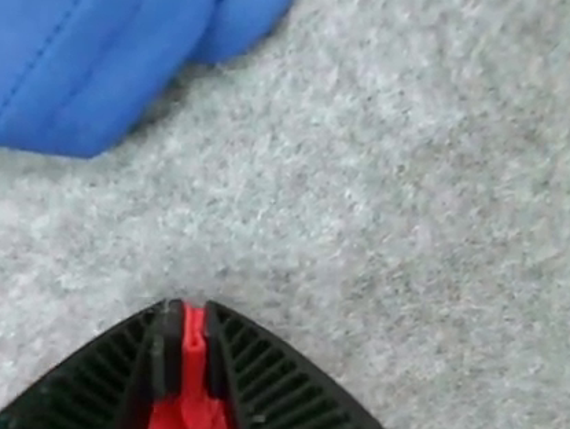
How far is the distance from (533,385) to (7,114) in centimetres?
12.3

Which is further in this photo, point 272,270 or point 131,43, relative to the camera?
point 272,270

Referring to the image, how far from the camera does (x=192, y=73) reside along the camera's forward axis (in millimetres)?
111

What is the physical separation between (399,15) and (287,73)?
0.023 m

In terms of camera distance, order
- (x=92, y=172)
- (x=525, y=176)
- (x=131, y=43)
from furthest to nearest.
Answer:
(x=525, y=176)
(x=92, y=172)
(x=131, y=43)

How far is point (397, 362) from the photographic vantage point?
0.137m

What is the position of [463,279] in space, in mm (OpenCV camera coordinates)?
(37, 13, 136)

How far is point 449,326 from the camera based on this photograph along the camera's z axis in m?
0.138

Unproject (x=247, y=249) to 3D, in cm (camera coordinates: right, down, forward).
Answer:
(-0.7, 0.7, 12.2)

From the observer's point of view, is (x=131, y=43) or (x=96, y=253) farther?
(x=96, y=253)

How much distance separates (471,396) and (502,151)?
0.177ft

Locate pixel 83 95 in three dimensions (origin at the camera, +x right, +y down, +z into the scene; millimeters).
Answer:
(-31, -18, 93)

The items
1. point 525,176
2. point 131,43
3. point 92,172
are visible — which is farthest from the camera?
point 525,176

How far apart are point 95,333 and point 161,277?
0.056ft

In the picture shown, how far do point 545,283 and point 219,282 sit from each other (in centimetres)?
7.0

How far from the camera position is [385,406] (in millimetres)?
139

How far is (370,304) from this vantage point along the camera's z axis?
132mm

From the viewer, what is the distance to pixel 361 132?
0.400 feet

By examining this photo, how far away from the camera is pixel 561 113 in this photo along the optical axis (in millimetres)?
131

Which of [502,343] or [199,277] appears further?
[502,343]

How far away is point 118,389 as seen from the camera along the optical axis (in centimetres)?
9.7

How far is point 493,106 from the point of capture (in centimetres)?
12.7

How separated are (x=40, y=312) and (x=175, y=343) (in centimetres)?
2.7
